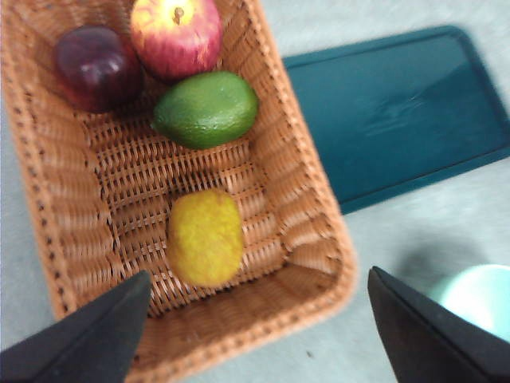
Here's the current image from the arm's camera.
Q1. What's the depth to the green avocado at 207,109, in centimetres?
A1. Roughly 26.7 cm.

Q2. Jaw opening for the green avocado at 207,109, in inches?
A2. Best guess: 2.2 in.

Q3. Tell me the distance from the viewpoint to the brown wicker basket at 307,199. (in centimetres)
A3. About 27.7 cm.

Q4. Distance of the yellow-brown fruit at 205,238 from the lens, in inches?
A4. I'd say 9.7 in.

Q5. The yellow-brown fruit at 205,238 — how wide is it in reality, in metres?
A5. It's about 0.053 m across.

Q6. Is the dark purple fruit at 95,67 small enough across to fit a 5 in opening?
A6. Yes.

